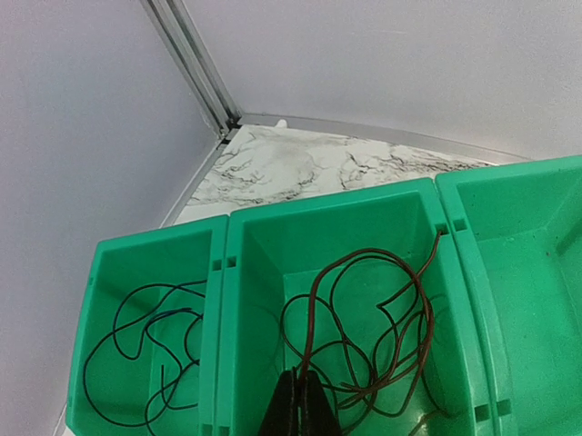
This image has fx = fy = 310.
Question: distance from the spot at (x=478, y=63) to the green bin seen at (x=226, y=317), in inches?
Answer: 10.5

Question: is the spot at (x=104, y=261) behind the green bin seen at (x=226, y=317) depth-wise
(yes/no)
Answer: Yes

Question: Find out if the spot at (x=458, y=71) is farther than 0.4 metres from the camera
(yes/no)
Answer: No

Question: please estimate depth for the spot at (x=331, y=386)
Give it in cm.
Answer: 18.2

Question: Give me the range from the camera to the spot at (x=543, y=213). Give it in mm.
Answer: 173

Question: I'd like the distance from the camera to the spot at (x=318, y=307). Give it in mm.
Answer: 216

